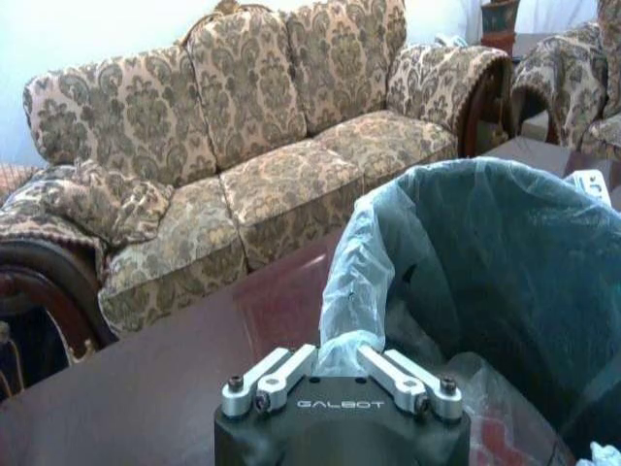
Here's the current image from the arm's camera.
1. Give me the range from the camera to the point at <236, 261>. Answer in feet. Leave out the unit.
4.2
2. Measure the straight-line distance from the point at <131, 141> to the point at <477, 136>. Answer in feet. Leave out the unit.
5.8
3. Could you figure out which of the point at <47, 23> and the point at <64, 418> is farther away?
point at <47, 23>
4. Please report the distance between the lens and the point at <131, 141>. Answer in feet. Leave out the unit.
5.1
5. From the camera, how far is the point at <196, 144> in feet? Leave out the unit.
5.4
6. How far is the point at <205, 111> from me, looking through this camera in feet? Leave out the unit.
5.4
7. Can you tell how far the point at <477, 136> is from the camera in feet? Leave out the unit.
5.4
